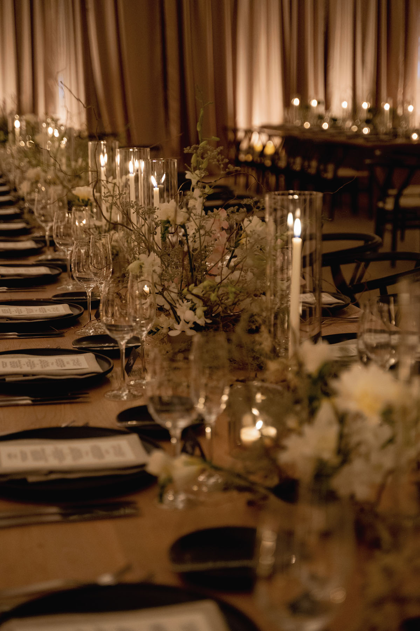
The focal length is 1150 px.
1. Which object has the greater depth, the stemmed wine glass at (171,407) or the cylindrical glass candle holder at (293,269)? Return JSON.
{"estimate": "cylindrical glass candle holder"}
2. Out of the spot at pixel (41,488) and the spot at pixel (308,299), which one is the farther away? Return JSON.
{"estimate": "spot at pixel (308,299)"}
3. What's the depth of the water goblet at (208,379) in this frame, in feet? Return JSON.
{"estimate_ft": 5.2}
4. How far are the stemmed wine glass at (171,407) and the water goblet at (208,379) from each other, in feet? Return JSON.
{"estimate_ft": 0.2}
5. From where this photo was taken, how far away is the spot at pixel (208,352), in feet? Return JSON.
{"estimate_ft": 5.2}
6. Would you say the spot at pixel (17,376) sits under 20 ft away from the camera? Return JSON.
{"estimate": true}
